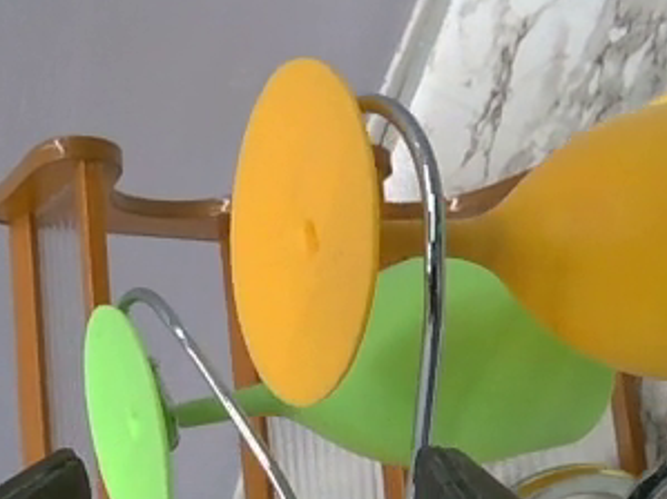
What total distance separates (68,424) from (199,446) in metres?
0.36

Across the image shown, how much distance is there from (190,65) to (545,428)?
0.39 m

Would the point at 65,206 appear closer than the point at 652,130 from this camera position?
No

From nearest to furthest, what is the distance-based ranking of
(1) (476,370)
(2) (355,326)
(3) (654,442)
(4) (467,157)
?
(2) (355,326) → (1) (476,370) → (3) (654,442) → (4) (467,157)

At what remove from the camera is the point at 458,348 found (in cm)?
28.3

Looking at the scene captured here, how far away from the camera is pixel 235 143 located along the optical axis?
2.142 feet

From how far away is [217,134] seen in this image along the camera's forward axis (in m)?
0.64

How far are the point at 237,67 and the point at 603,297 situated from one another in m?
0.45

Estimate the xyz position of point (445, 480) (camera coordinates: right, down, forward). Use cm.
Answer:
(1.6, 3.2, 12.1)

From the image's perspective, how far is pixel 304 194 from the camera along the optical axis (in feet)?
0.64

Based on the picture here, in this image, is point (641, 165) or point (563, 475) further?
point (563, 475)

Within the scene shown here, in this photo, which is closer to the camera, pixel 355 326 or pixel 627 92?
pixel 355 326

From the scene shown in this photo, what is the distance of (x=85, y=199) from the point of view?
0.40 metres

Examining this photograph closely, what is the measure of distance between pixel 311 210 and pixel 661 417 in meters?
0.36

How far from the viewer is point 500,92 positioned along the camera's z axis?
599 mm

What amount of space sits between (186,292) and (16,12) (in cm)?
24.5

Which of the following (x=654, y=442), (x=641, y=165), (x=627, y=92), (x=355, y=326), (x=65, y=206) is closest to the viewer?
(x=355, y=326)

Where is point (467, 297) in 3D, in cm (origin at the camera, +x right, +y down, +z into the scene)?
(4.4, 1.7, 29.4)

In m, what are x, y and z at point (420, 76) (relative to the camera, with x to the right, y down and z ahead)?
(0.063, -0.125, 0.665)

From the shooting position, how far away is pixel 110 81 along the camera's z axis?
58.0cm

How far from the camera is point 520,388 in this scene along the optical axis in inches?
11.62

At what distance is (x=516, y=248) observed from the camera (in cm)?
22.0

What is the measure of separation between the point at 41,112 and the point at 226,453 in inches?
14.65
